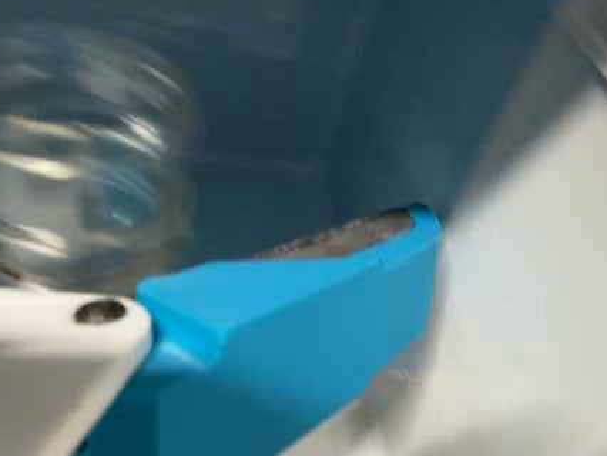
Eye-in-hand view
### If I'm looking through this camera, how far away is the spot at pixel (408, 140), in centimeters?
About 21.4 cm.

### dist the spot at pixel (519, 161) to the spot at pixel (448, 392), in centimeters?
About 7.1 cm.

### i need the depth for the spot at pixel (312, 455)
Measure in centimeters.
About 21.9 cm.

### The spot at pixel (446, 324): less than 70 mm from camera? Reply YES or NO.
NO.

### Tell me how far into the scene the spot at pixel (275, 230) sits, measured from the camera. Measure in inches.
About 10.4 in.

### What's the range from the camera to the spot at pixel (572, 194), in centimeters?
About 13.4 cm.

